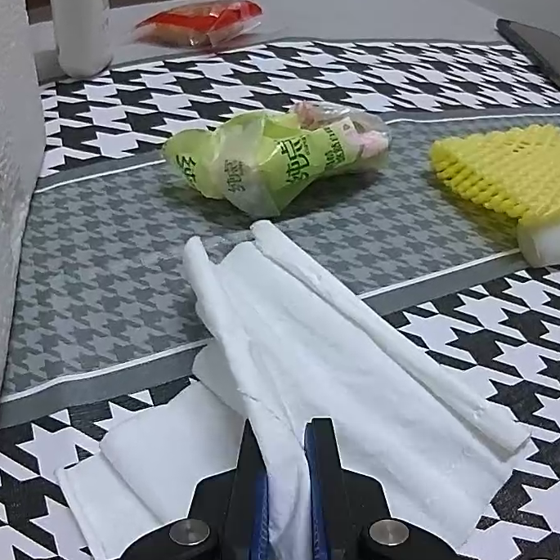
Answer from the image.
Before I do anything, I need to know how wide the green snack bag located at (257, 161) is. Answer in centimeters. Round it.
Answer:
Approximately 4 centimeters.
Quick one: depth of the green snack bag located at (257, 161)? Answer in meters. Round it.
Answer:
The camera is 0.17 meters from the green snack bag located at (257, 161).
